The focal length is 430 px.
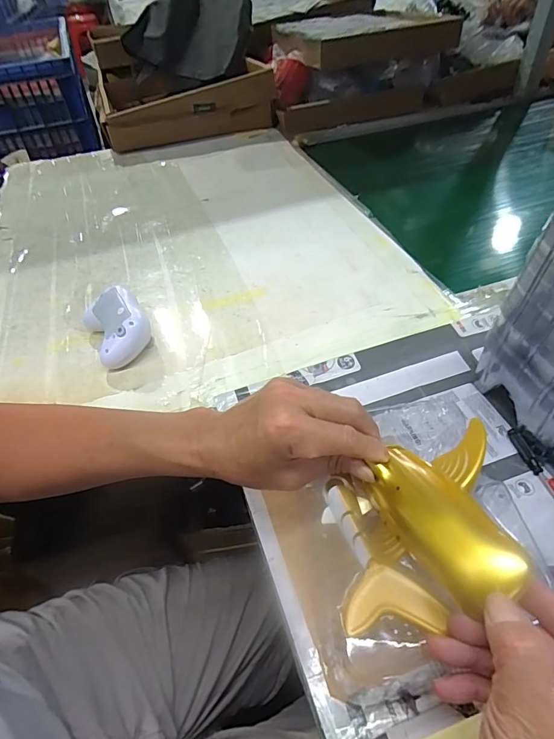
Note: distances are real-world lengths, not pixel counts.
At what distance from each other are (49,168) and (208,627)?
986 mm

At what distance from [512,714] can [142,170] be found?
1019 millimetres

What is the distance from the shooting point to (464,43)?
1.056 m

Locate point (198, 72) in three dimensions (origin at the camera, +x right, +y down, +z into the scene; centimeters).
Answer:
(-21.1, -79.5, 113.7)

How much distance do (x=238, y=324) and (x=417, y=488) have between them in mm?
327

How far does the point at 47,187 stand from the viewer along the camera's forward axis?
924 millimetres

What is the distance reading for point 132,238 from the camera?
0.731 m

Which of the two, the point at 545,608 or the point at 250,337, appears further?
the point at 250,337

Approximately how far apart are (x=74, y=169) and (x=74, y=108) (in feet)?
2.412

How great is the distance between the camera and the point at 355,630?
0.898 feet

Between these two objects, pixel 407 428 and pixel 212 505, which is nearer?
pixel 407 428

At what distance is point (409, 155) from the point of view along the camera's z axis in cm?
89.0

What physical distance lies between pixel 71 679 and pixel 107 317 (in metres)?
0.391

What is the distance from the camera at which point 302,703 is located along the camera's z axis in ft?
1.531

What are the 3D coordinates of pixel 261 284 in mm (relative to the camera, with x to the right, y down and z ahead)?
(-22, -122, 607)

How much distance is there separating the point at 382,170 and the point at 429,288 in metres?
0.442

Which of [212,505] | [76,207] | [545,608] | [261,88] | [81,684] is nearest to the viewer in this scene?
[545,608]

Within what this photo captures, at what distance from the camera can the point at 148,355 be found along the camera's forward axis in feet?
1.722

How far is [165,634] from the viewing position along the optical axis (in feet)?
1.603

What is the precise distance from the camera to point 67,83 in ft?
4.701

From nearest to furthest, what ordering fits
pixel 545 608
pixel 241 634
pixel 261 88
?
pixel 545 608 < pixel 241 634 < pixel 261 88

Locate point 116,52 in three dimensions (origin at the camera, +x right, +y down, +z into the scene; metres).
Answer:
(-0.429, -0.849, 1.139)

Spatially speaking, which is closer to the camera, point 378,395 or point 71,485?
point 71,485
